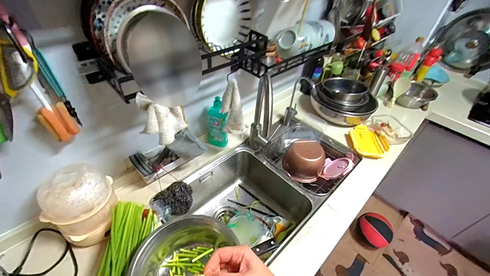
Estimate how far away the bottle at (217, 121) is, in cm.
83.1
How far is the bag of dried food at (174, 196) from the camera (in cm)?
72.7
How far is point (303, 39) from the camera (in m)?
0.84
